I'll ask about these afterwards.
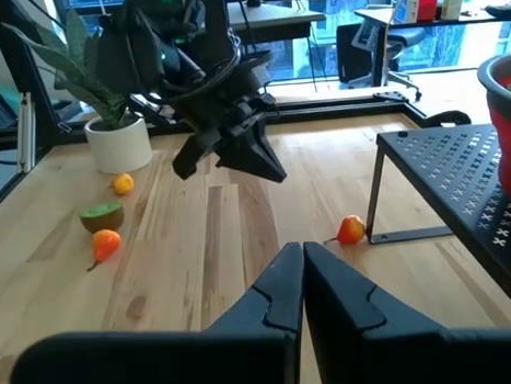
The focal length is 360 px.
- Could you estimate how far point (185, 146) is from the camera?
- The camera is 34.8 cm from point (185, 146).
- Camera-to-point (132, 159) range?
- 60.4 cm or so.
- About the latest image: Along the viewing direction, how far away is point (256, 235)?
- Point (256, 235) sits about 44.1 cm away.
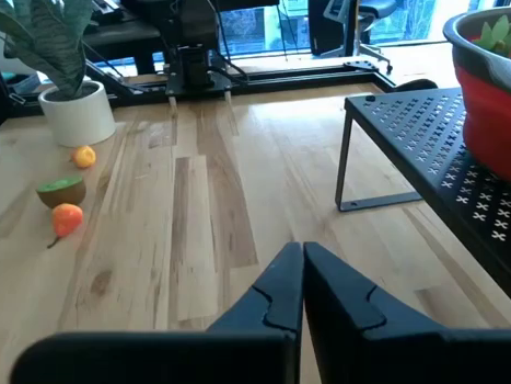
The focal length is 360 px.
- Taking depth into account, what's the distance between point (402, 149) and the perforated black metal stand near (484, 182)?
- Just about 5.9 cm.
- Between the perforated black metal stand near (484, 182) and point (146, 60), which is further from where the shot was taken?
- I'd go with point (146, 60).
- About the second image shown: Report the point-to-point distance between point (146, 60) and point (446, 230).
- About 87.8 cm apart.
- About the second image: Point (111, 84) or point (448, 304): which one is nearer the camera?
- Pretty sure it's point (448, 304).
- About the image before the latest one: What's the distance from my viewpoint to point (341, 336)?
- The camera is 6.6 cm from point (341, 336).
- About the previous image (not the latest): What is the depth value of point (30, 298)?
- 38.4 cm.
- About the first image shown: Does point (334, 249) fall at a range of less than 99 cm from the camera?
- Yes
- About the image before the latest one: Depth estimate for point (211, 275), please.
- About 38.9 cm from the camera.
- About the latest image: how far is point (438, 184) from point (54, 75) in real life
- Straight line: 53.8 cm.
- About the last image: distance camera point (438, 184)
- 21.9 cm, roughly.
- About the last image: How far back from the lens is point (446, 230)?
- I'd estimate 37.4 cm.
